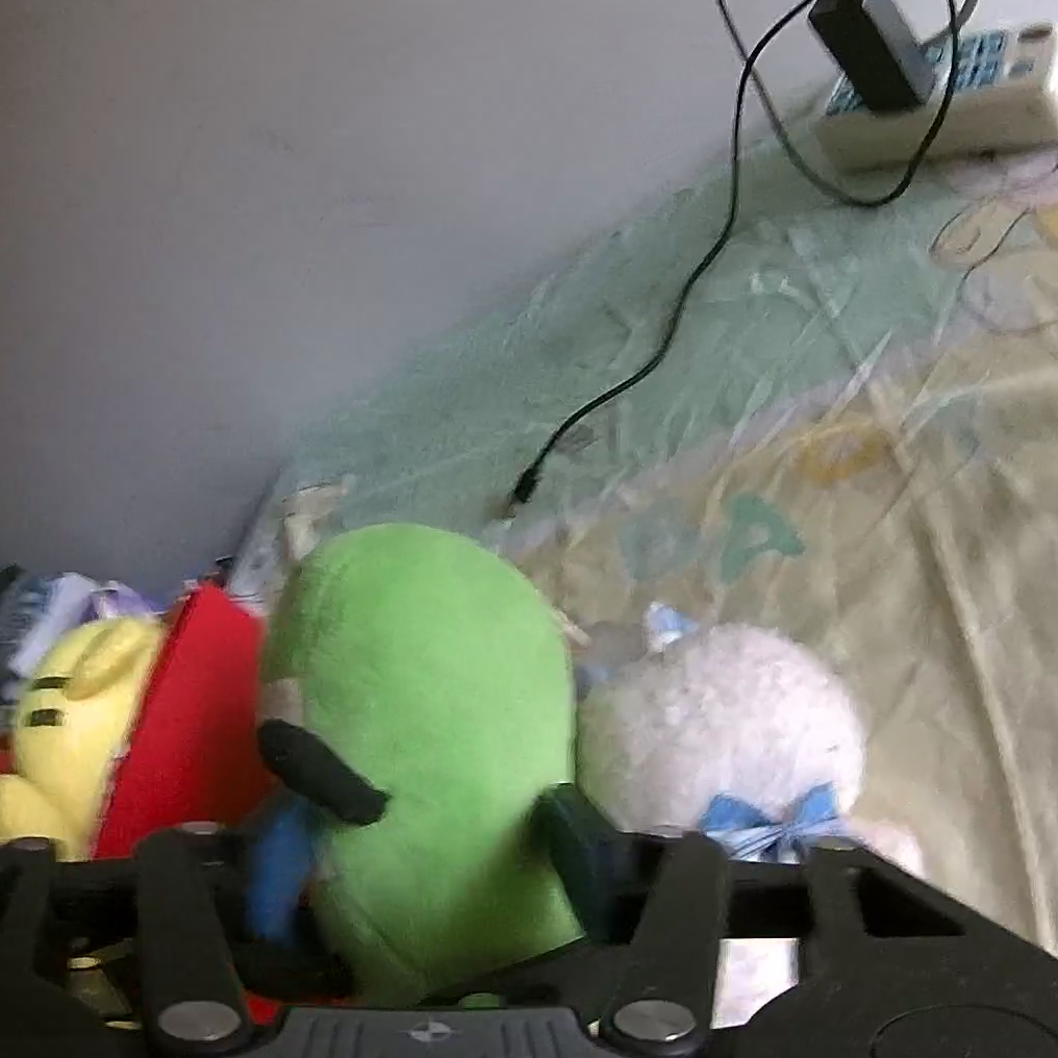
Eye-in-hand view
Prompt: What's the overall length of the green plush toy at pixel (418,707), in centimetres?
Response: 8.7 cm

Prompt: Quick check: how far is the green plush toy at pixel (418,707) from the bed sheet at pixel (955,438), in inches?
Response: 8.4 in

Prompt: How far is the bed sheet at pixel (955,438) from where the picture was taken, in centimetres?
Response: 22.0 cm

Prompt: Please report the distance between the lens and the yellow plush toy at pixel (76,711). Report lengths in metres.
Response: 0.230 m

